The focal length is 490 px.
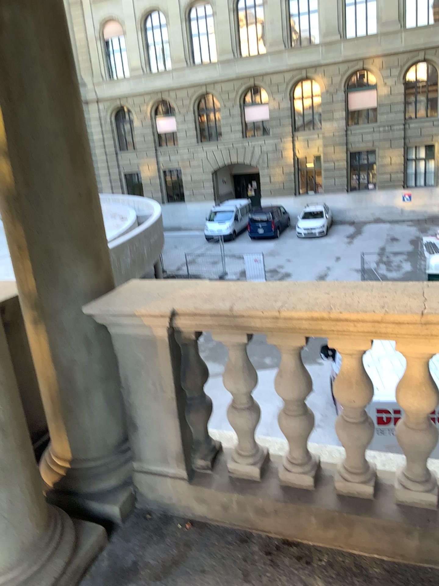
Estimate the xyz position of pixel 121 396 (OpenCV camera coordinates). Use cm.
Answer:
(-44, 49, 219)

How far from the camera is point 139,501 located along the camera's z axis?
2242 mm

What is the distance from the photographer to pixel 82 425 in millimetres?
2197

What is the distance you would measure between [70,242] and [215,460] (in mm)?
1127

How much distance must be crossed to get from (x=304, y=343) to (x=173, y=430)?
69 cm

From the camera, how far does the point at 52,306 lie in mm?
2039

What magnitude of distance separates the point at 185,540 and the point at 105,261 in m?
1.23

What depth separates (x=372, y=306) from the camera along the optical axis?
1618mm

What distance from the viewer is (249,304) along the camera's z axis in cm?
178

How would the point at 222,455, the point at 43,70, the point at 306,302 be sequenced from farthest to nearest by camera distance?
1. the point at 222,455
2. the point at 43,70
3. the point at 306,302

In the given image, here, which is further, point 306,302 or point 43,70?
point 43,70

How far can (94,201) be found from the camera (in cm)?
208

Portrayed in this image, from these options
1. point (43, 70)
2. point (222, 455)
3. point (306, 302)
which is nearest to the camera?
point (306, 302)

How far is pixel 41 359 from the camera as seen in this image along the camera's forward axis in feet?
7.23

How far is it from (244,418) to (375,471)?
21.6 inches

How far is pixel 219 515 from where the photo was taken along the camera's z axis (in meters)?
2.08

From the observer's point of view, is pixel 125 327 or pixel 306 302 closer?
pixel 306 302

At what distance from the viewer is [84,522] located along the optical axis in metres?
2.06

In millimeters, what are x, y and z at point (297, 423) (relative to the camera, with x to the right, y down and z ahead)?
(309, 537, 1906)

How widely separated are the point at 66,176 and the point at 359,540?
1818 millimetres

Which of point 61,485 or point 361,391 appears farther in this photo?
point 61,485

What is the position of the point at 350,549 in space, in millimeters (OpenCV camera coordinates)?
(508, 1016, 1880)

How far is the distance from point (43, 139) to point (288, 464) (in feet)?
5.30
